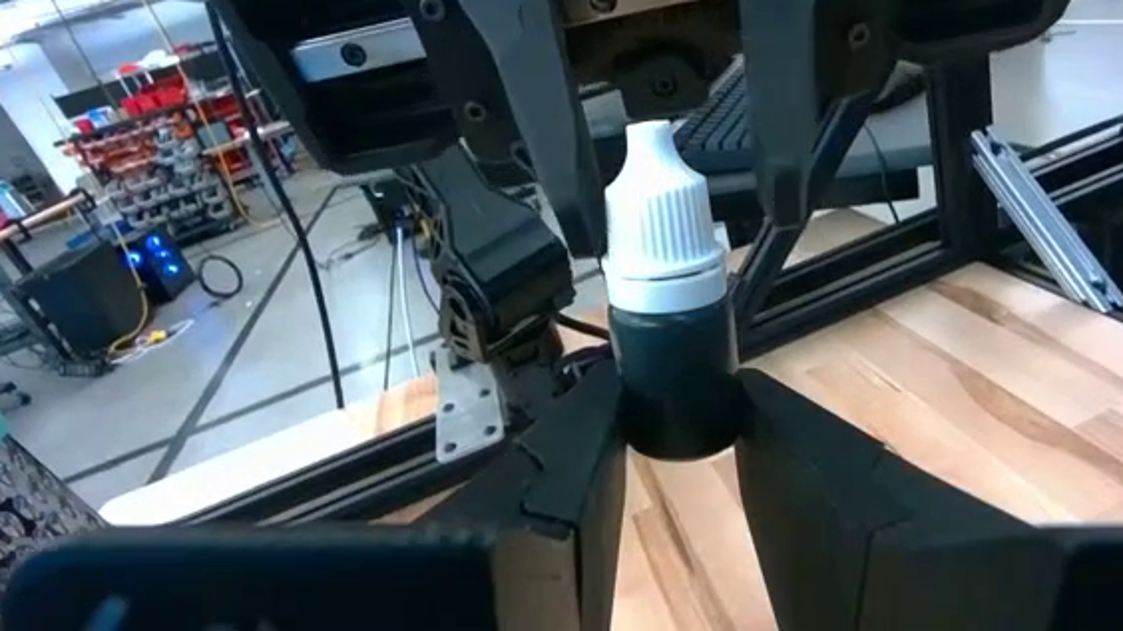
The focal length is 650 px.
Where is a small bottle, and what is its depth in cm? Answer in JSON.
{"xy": [666, 253], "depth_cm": 8.3}
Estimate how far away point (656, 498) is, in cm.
38.8
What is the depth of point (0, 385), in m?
3.513
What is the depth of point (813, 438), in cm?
7.7
